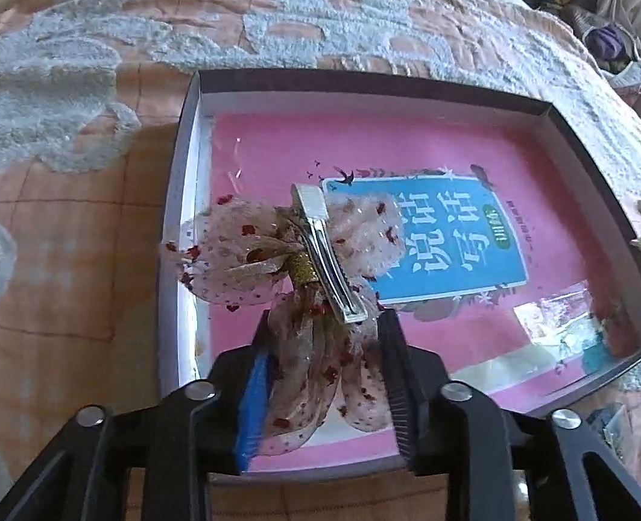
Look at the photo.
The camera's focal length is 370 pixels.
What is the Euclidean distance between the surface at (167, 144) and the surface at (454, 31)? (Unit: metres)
0.385
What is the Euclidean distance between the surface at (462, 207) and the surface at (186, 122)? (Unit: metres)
0.176
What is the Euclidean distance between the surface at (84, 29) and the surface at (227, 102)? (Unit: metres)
0.225
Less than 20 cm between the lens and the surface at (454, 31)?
no
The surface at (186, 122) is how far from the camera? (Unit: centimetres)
18.8
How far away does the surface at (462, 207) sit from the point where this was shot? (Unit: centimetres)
22.5
